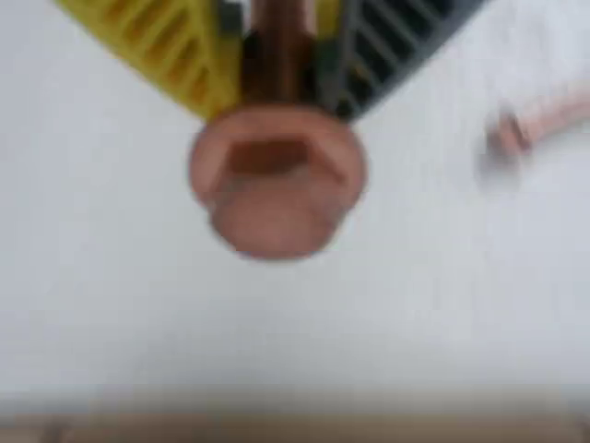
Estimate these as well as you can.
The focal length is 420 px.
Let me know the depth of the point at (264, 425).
About 30.2 centimetres
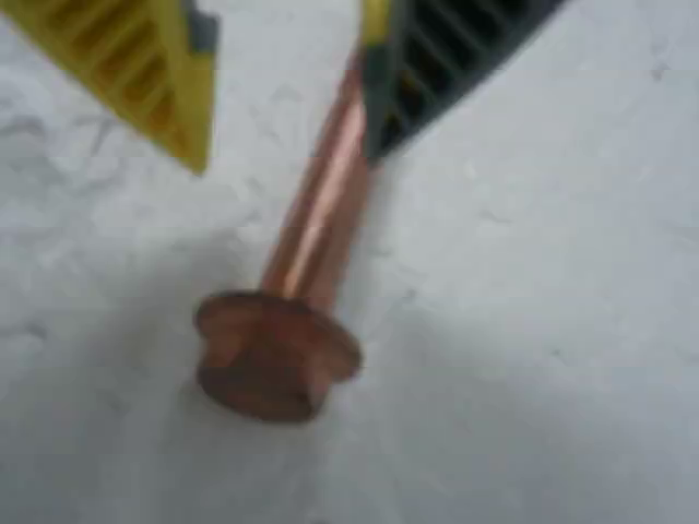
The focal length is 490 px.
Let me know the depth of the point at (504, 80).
About 13.8 centimetres
